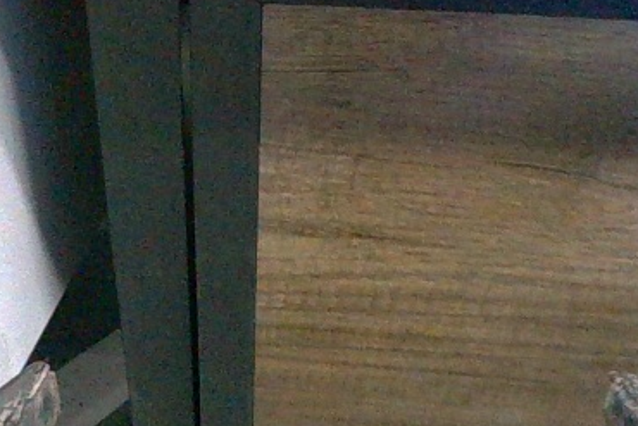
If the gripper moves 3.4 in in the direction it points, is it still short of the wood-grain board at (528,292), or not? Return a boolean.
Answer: True
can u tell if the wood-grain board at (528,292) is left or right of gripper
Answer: Right
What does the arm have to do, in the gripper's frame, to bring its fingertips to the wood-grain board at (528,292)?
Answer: 4.4 in to the right, 4.3 in down, 7.4 in forward
